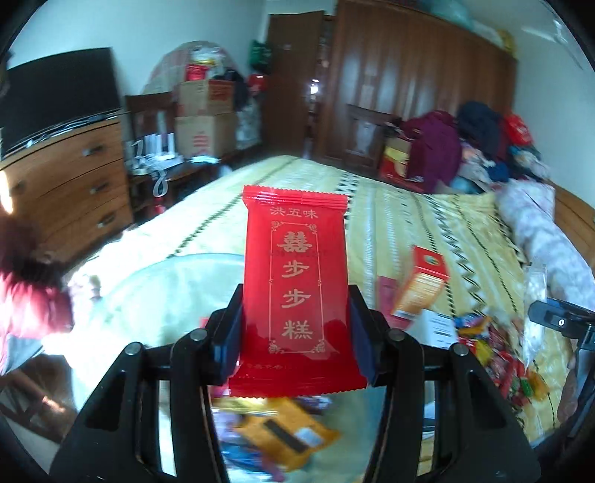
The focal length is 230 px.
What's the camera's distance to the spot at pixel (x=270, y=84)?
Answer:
2221 mm
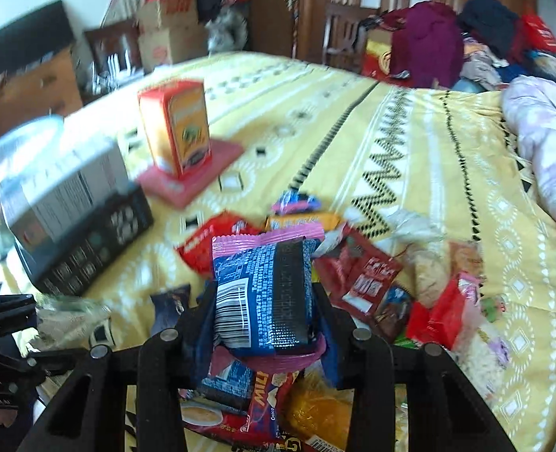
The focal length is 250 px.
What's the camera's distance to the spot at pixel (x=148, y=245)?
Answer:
291 mm
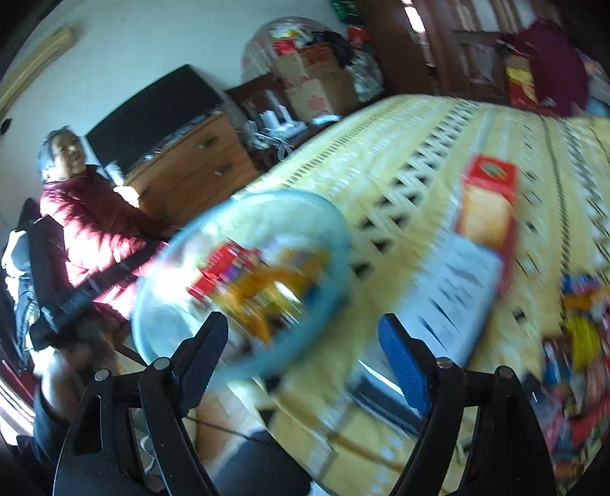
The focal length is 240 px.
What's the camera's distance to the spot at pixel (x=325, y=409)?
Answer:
239 mm
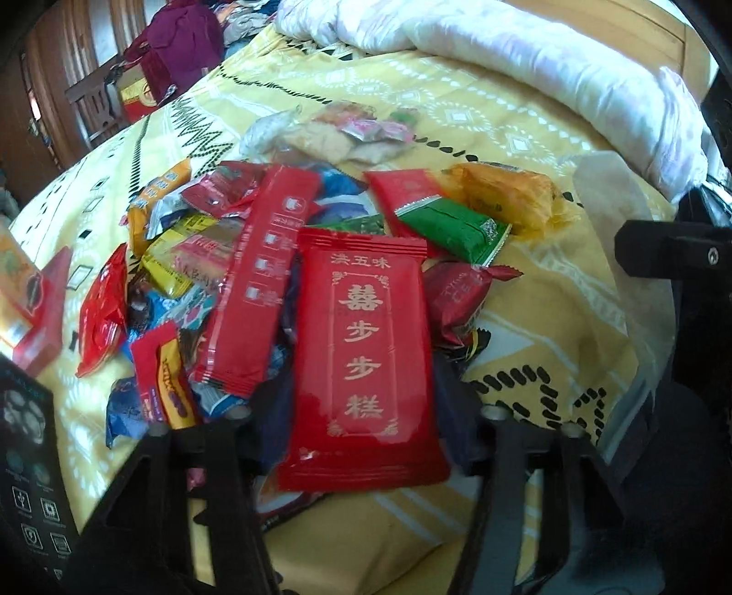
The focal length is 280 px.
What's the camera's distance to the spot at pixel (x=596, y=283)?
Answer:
144 mm
